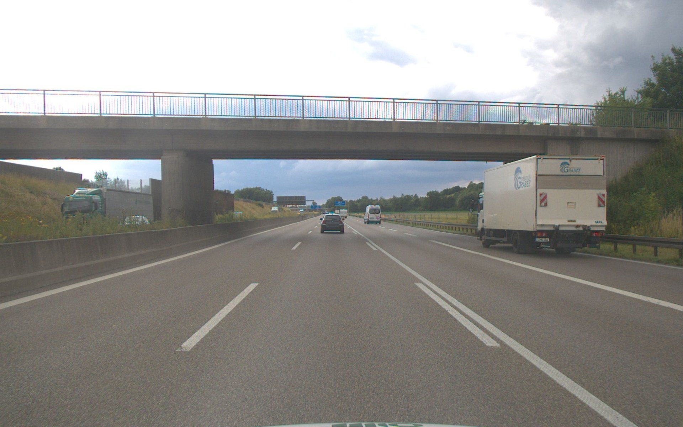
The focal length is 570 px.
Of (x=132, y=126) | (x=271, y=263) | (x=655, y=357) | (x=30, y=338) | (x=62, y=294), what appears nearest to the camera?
(x=655, y=357)

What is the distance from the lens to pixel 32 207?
62.0 m

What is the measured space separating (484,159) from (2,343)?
123ft

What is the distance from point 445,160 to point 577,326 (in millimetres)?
33894

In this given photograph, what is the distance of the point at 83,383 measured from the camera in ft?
17.0

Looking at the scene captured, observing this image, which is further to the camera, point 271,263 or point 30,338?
point 271,263

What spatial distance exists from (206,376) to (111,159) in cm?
3355

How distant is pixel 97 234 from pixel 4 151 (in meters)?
16.3

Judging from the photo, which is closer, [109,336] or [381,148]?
[109,336]

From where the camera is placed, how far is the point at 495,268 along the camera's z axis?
632 inches

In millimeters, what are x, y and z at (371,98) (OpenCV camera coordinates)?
(1308, -5743, 31063)

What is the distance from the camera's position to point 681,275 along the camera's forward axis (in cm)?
1413

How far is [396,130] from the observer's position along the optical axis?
31241mm

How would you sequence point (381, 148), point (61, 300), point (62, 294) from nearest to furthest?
point (61, 300)
point (62, 294)
point (381, 148)

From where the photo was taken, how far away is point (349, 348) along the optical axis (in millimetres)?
6449

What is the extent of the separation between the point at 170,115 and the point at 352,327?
23872mm

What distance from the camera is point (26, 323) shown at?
25.6ft

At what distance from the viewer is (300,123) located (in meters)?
30.1

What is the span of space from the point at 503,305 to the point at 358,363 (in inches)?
174

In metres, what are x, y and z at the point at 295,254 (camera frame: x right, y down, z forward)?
(-1.91, 1.57, 21.37)

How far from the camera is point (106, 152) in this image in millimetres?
31322

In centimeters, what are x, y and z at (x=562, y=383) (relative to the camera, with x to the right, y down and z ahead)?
(196, 150, 522)

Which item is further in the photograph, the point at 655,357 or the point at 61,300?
the point at 61,300
